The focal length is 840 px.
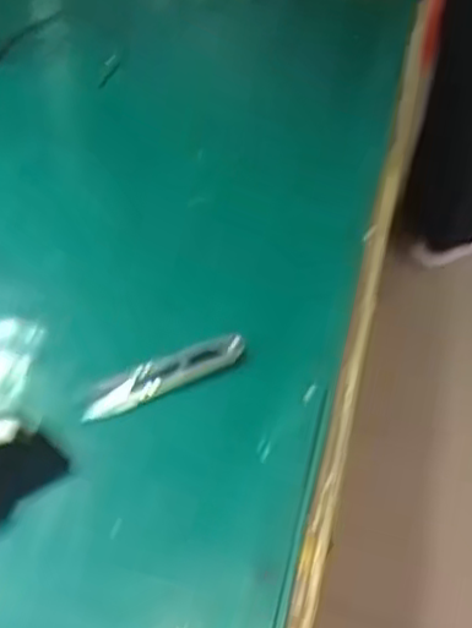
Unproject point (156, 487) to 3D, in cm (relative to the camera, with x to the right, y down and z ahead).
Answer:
(-4.2, 9.4, 44.0)

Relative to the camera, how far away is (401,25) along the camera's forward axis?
3.053 ft

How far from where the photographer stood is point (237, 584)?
0.393 m

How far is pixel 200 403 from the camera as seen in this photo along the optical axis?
1.619 ft

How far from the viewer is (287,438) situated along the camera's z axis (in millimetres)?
478

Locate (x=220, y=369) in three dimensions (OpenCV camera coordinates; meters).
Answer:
(-0.009, 0.035, 0.511)

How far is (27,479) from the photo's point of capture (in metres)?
0.451

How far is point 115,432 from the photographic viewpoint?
47.2cm

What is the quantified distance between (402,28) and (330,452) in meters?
0.622

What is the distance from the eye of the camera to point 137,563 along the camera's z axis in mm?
402

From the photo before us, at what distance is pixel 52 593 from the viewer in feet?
1.293

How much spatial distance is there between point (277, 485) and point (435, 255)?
4.744ft

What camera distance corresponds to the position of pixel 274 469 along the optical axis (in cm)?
46.2

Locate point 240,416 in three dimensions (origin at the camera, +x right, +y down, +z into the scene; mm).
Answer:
(3, 62, 492)

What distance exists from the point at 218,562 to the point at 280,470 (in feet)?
0.244

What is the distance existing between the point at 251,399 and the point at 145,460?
0.260ft
